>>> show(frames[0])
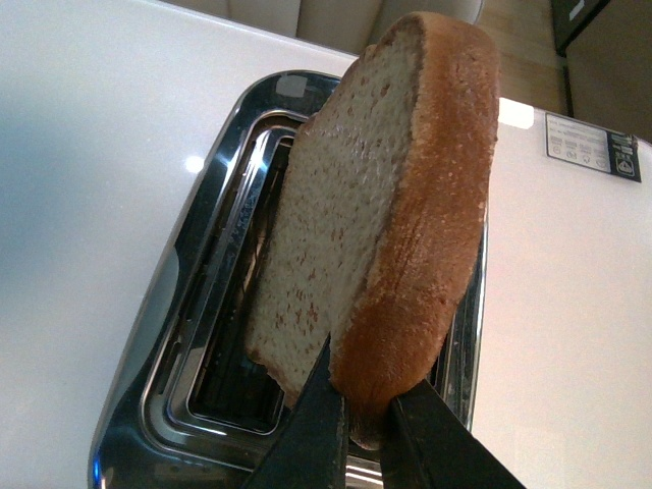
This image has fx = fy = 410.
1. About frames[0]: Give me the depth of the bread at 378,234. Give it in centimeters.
About 7.6 cm.
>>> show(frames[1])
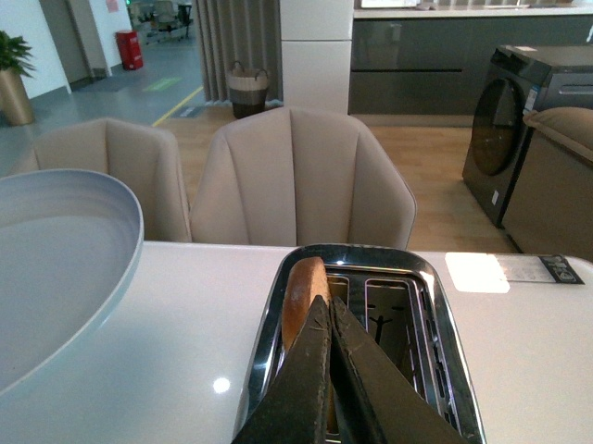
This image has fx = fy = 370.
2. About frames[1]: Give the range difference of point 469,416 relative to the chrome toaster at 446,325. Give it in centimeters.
About -6.3 cm.
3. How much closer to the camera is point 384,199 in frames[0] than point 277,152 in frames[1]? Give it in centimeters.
76.7 cm.
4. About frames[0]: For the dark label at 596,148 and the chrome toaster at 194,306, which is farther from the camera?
The dark label.
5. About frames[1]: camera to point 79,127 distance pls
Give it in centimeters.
About 83.5 cm.
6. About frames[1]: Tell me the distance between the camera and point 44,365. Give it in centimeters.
About 15.7 cm.
